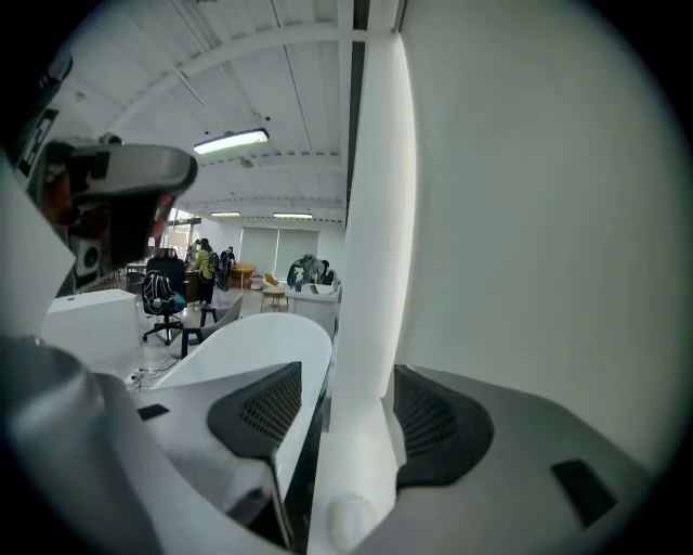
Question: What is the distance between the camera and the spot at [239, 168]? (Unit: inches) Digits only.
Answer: 95.3

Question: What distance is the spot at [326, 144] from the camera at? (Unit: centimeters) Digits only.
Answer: 198.5

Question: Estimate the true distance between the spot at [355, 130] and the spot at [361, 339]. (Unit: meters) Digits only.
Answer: 2.283

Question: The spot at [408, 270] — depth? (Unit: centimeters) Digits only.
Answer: 42.5

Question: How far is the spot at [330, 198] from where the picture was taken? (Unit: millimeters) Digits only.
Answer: 3868

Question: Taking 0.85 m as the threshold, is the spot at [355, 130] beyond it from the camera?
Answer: yes

